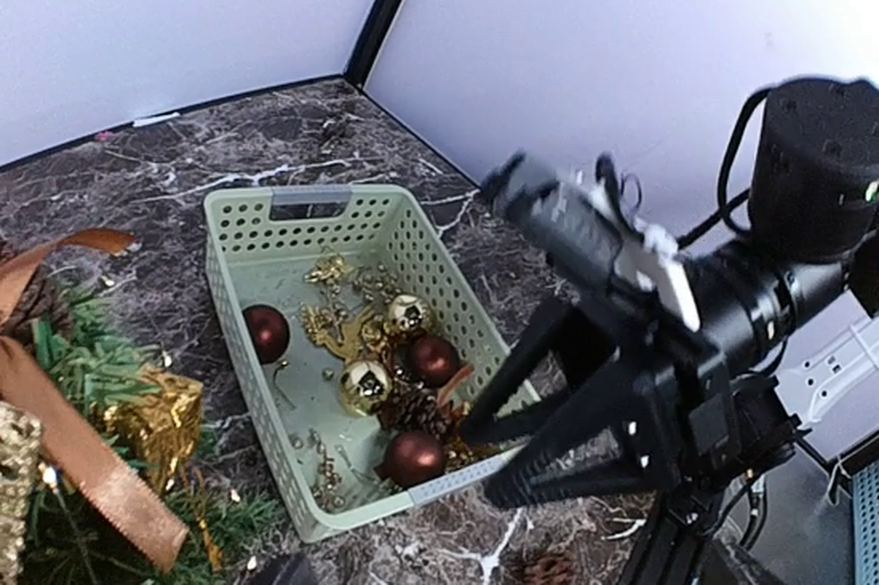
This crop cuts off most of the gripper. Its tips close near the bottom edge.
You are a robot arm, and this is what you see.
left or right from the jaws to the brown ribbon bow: left
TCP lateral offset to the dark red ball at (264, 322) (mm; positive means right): -187
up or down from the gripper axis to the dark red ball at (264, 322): down
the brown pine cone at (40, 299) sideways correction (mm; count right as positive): -130
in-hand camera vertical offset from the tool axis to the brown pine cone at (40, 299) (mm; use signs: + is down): -38
